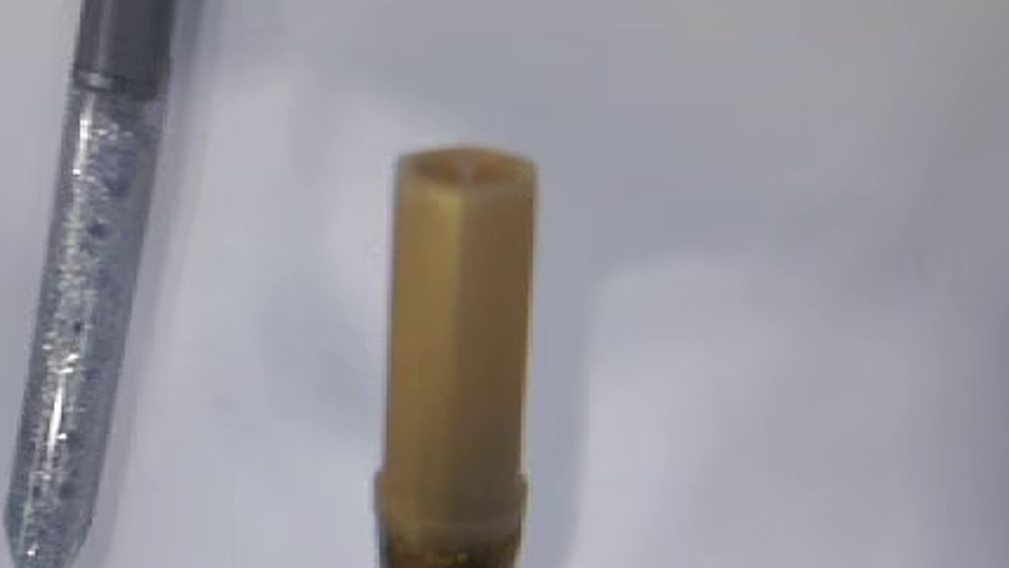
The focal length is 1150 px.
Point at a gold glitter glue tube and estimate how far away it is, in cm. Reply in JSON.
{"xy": [460, 340], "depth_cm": 9.4}
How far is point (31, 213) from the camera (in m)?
0.208
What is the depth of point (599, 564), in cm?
21.0
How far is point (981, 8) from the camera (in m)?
0.175
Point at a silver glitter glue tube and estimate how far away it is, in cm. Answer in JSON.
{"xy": [90, 269], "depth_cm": 19.7}
